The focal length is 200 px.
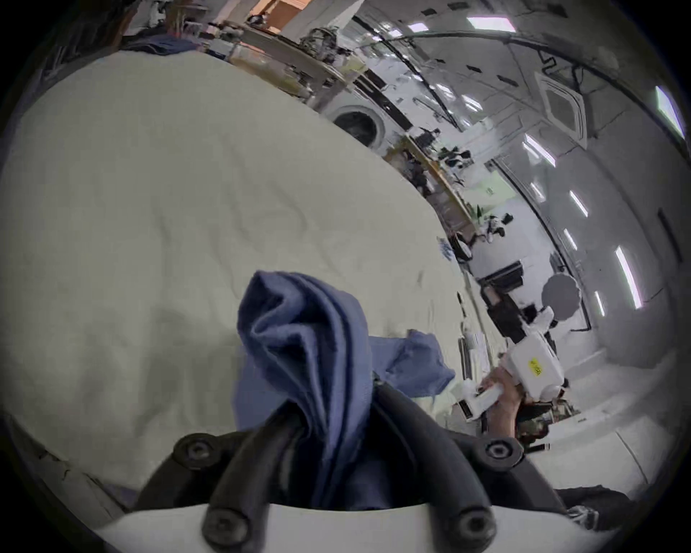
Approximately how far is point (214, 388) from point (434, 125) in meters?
8.637

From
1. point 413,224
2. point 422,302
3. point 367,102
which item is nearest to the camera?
point 422,302

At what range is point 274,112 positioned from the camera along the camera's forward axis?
46.3cm

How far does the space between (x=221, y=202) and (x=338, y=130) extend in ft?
2.527

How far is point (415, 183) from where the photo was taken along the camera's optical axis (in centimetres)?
413.8

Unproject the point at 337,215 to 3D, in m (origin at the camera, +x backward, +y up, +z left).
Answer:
(-0.450, 0.140, 0.018)

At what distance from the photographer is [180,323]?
0.537ft

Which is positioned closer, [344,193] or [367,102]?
[344,193]

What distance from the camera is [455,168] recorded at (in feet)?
12.140

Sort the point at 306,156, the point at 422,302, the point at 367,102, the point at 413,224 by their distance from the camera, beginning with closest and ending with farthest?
the point at 306,156 < the point at 422,302 < the point at 413,224 < the point at 367,102

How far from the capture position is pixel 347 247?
0.425m

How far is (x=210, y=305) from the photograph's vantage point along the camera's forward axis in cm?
19.6

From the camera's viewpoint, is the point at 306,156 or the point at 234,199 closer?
the point at 234,199

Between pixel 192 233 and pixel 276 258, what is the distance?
12.5 cm

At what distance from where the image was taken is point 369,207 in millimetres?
589

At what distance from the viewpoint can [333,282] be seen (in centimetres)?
35.5

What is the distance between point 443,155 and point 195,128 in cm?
569.3

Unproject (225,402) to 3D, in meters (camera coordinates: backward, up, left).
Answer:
(-0.164, -0.131, 0.125)

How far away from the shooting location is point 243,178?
0.296m

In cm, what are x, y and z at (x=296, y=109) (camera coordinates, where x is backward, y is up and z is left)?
(-57.9, 62.0, 18.3)

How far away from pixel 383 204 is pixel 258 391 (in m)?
0.660

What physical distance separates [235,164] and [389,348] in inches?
17.01

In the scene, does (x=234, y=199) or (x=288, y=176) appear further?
(x=288, y=176)
